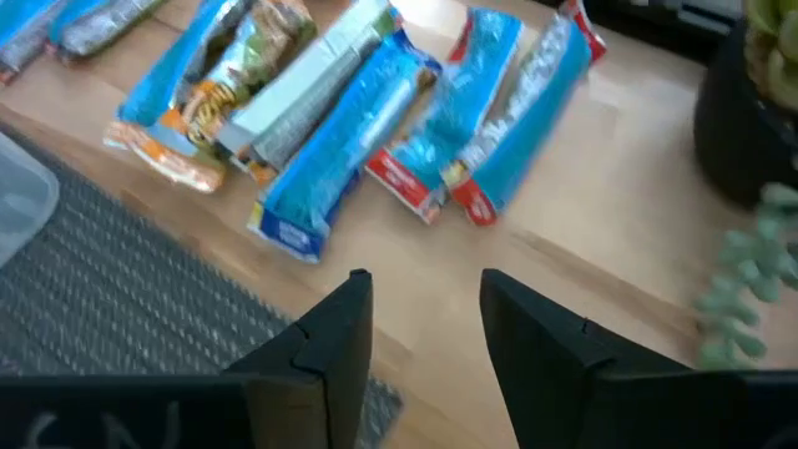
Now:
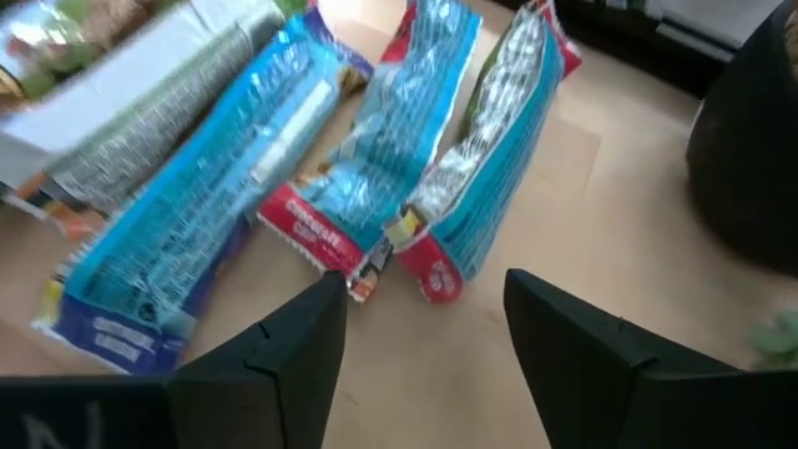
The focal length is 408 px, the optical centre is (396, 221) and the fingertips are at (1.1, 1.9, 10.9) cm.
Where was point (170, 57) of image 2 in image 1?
[312, 73]
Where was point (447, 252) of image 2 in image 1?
[483, 191]
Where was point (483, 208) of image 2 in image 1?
[510, 162]
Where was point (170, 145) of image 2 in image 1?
[312, 126]
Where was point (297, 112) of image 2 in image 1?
[388, 102]
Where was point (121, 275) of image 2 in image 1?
[293, 200]
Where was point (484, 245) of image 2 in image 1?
[511, 187]
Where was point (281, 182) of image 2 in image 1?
[379, 147]
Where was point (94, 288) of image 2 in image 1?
[279, 206]
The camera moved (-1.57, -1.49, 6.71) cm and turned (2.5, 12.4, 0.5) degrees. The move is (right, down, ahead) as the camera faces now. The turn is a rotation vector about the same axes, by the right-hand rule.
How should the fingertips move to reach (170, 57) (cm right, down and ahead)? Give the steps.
In image 1: (312, 73)
Lens distortion: small
With the camera's turn undone = (312, 73) rotated by (-2.5, -12.4, -0.5) degrees = (215, 84)
Shift in x = 215 − 170 = 45 px
Pixels from centre = 215 − 396 = -181 px
Depth = (focal length × move right − pixels from centre × move ahead) ÷ shift = (408 × (-1.57) − (-181) × 6.71) ÷ 45 = (-640.56 − (-1214.51)) ÷ 45 = 573.95 ÷ 45 = 12.8 cm
Right of the camera = (x − centre x) × depth ÷ focal length = (170 − 396) × 12.8 ÷ 408 = -7.1 cm
Down from the camera = (y − centre y) × depth ÷ focal length = (57 − 221) × 12.8 ÷ 408 = -5.1 cm
Offset = (right, down, depth) − fingertips = (-7.1, -5.1, 12.8) − (1.1, 1.9, 10.9) = (-8.2, -7.0, 1.9) cm
If I closed now, would that point be between the fingertips? no
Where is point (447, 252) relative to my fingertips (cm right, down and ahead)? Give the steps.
In image 1: (483, 191)
Lens distortion: small
With the camera's turn undone = (483, 191) rotated by (-2.5, -12.4, -0.5) degrees = (393, 209)
Shift in x = 393 − 447 = -54 px
Pixels from centre = 393 − 396 = -3 px
Depth = (focal length × move right − pixels from centre × move ahead) ÷ shift = (408 × (-1.57) − (-3) × 6.71) ÷ (-54) = (-640.56 − (-20.13)) ÷ (-54) = -620.43 ÷ (-54) = 11.5 cm
Right of the camera = (x − centre x) × depth ÷ focal length = (447 − 396) × 11.5 ÷ 408 = 1.4 cm
Down from the camera = (y − centre y) × depth ÷ focal length = (252 − 221) × 11.5 ÷ 408 = 0.9 cm
Offset = (right, down, depth) − fingertips = (1.4, 0.9, 11.5) − (1.1, 1.9, 10.9) = (0.3, -1.0, 0.6) cm
If I closed now, would that point be between the fingertips? maybe
